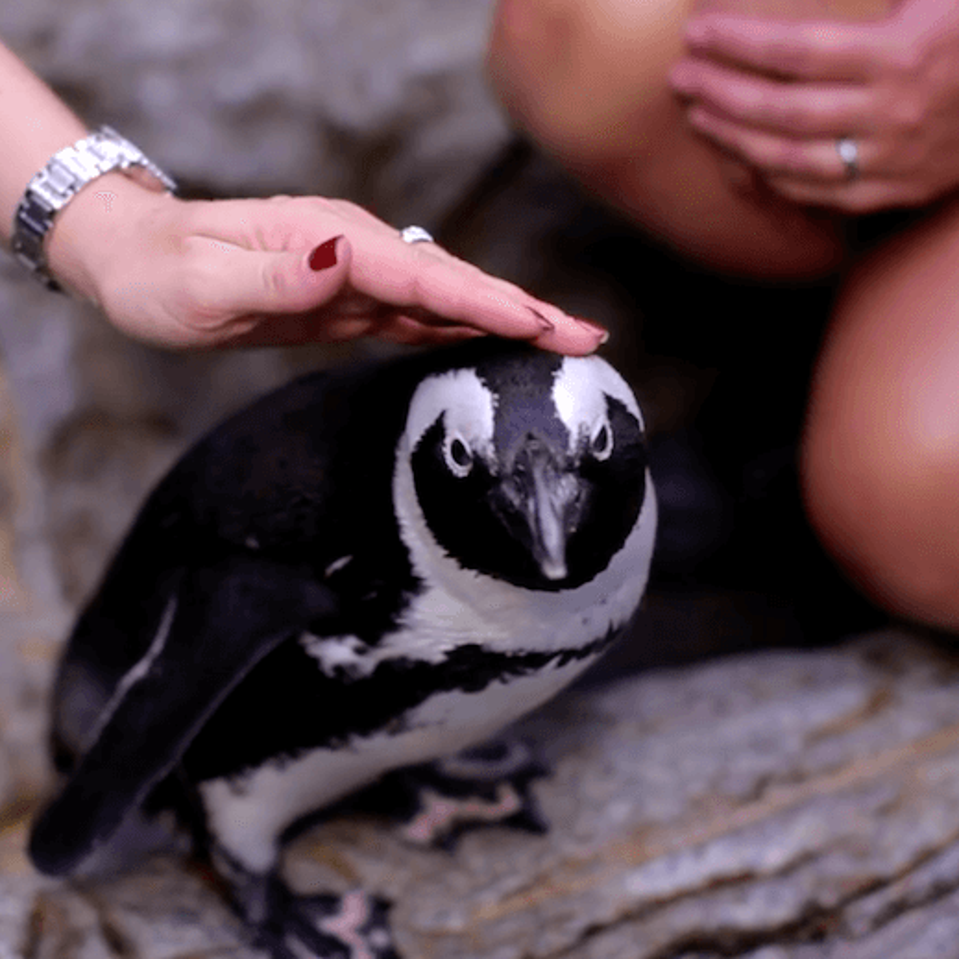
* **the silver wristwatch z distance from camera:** 78.1 centimeters
